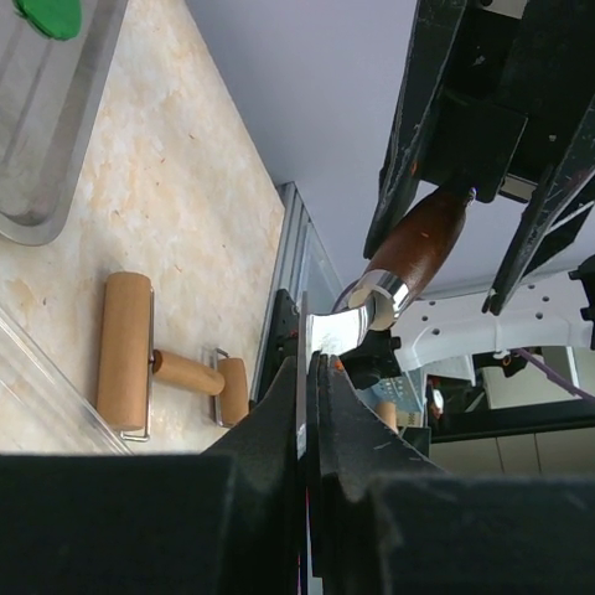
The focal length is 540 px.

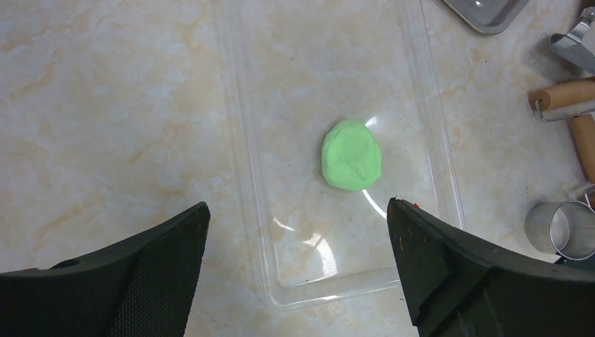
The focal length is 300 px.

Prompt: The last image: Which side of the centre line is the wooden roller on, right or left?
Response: right

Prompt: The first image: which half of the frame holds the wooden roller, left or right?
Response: left

